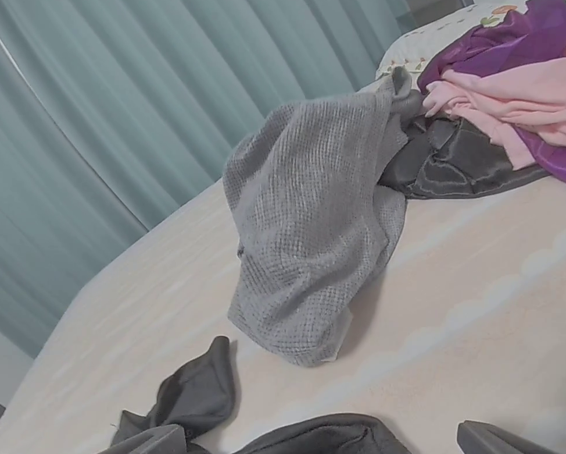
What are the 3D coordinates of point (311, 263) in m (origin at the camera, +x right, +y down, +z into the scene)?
(0.016, 0.021, 0.172)

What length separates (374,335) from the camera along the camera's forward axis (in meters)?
0.173

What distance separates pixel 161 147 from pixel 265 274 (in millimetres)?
1375

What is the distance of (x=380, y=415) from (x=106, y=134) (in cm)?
158.9

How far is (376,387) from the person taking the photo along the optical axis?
5.60 inches

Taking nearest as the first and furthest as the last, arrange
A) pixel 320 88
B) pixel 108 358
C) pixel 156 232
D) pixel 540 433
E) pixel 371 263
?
1. pixel 540 433
2. pixel 371 263
3. pixel 108 358
4. pixel 156 232
5. pixel 320 88

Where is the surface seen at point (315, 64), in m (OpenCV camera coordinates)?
(0.130, -0.720, 1.281)

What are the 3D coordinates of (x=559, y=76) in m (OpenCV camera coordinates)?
(0.201, -0.124, 0.164)

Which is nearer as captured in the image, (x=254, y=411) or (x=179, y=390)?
(x=254, y=411)

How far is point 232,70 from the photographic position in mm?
1269

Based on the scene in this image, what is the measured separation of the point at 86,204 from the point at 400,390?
1.719 metres

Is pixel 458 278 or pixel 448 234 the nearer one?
pixel 458 278

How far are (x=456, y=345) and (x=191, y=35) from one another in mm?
1469

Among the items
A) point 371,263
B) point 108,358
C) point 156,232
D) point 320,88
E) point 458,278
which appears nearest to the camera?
point 458,278

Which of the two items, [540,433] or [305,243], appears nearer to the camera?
[540,433]

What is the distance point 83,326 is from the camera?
0.674 meters

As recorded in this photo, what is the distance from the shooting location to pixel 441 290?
0.556 ft

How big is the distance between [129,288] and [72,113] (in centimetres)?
113.5

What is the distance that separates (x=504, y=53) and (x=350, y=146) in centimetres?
15.2

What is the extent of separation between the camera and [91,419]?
0.947 feet

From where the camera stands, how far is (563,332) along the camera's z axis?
0.102m

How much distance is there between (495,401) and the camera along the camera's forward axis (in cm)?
10.0

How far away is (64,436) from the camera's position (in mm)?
295
